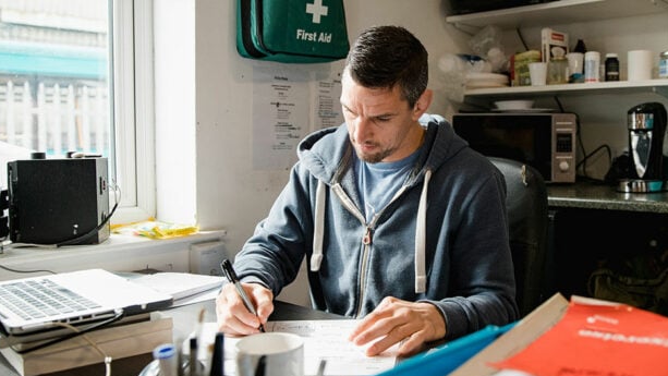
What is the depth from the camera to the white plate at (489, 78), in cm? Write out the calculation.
Edges: (464, 78), (508, 78)
Physical span parallel to the image plane ≈ 18.8 cm
Span in pixels = 508 - 464 = 44 px
Focal length ≈ 660 px
Depth = focal length · physical span / span in pixels = 660 · 18.8 / 44 = 282.0 cm
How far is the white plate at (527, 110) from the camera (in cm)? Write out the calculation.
Edges: (491, 111), (556, 110)
Physical span parallel to the image plane ≈ 26.0 cm
Span in pixels = √((556 - 491)² + (111 - 110)²) = 65 px
Depth = focal length · physical span / span in pixels = 660 · 26.0 / 65 = 264.0 cm
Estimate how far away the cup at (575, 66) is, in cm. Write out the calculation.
Edges: (567, 54), (569, 81)
Physical span parallel to the image plane ≈ 11.0 cm
Span in pixels = √((569 - 567)² + (81 - 54)²) = 27 px
Depth = focal length · physical span / span in pixels = 660 · 11.0 / 27 = 268.9 cm
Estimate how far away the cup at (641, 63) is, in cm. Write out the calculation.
Edges: (640, 49), (640, 81)
Physical span parallel to the image plane ≈ 11.7 cm
Span in pixels = 81 - 49 = 32 px
Depth = focal length · physical span / span in pixels = 660 · 11.7 / 32 = 241.3 cm
